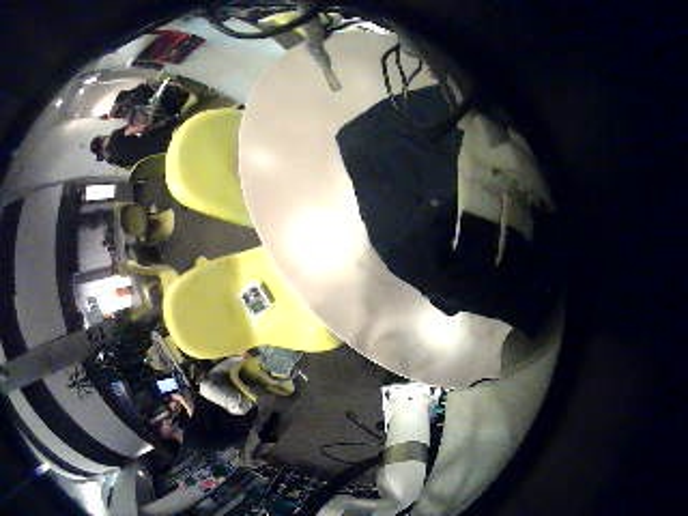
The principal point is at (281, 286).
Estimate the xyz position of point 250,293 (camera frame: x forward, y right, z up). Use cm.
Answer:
(77.2, -14.3, -3.5)

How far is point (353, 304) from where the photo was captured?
23.9 centimetres

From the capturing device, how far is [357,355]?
3.373 ft

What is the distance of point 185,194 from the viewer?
0.37 meters

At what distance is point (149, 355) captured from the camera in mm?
1327

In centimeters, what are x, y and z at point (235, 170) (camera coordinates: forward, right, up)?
(43.6, -14.2, 36.9)

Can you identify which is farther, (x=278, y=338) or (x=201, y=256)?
(x=201, y=256)

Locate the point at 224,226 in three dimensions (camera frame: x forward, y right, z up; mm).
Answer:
(1494, -548, 591)

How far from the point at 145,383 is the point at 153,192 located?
373.9 centimetres

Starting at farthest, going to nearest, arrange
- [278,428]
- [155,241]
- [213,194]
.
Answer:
[155,241] → [278,428] → [213,194]

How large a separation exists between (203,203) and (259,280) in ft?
1.45

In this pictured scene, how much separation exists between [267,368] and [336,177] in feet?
4.73

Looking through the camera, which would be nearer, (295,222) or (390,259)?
(390,259)

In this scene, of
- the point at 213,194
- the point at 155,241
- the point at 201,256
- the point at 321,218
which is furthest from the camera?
the point at 155,241

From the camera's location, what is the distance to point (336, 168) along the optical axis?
0.20 meters

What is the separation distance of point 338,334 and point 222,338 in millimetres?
608

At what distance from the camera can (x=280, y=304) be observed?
0.72 metres

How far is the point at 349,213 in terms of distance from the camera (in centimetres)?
21.4

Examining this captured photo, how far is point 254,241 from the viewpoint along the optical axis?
1.33 m

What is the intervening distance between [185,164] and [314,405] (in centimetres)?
186.8

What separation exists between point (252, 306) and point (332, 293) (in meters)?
0.59

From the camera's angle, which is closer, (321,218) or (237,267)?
(321,218)

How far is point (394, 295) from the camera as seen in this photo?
0.20 meters
